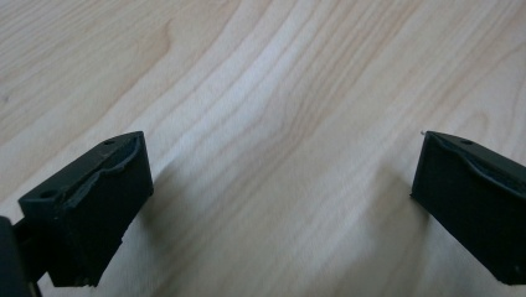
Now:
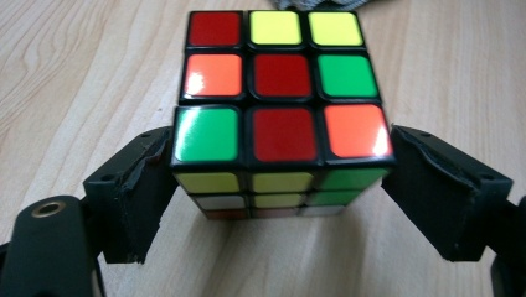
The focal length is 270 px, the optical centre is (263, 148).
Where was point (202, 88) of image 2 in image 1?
out of view
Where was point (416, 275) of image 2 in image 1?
out of view
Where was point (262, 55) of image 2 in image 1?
moved
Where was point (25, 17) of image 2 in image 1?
out of view
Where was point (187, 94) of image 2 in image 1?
moved
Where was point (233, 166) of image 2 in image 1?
moved
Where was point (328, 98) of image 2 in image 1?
moved
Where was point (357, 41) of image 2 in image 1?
out of view
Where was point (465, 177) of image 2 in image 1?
on the gripper
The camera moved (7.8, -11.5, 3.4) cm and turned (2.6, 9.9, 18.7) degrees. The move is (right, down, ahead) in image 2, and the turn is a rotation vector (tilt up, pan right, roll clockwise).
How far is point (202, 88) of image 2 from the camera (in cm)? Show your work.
In image 1: out of view, so can't triangulate
Estimated depth ≈ 7.0 cm
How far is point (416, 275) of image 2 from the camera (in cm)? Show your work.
In image 1: out of view, so can't triangulate
Estimated depth ≈ 10.6 cm
